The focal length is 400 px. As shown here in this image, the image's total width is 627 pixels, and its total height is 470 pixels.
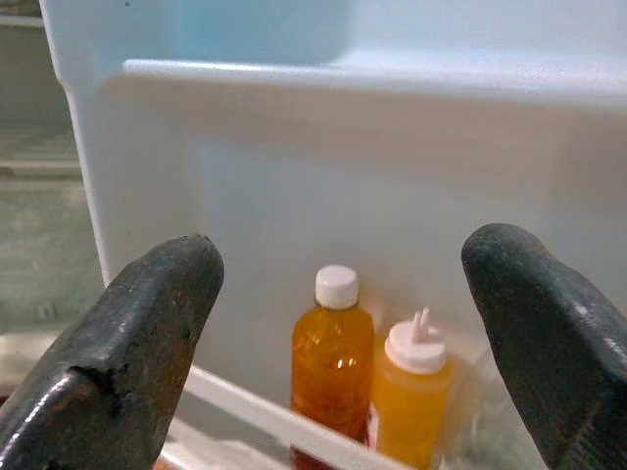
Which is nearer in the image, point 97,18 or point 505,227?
point 505,227

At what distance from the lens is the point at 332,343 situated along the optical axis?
257mm

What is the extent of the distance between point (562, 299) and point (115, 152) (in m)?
0.259

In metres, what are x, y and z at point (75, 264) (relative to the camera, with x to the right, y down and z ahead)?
(-0.316, 0.042, 0.521)

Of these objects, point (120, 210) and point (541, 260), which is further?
point (120, 210)

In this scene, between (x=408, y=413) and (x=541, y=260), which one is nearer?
(x=541, y=260)

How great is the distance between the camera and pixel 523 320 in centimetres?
7.5

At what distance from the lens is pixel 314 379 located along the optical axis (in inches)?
10.43

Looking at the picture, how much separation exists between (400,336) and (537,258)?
0.574 ft

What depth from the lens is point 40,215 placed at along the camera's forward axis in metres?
0.483

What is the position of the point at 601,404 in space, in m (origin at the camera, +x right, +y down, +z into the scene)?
(0.042, 0.025, 0.056)

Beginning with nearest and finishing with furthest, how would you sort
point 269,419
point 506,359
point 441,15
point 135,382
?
point 135,382 → point 506,359 → point 441,15 → point 269,419

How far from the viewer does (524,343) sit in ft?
0.247

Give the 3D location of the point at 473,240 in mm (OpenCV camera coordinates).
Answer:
(40, 2, 95)

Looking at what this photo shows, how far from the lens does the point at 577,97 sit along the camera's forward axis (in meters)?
0.131

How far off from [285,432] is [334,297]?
0.308 ft

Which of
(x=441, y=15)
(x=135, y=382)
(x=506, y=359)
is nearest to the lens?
(x=135, y=382)

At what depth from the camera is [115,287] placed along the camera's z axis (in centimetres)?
6.9

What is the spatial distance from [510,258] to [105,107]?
0.795 ft

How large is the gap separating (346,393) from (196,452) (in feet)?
0.468

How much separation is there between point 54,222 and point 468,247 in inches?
21.08

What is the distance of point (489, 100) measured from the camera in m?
0.146

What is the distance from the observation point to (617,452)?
54 millimetres
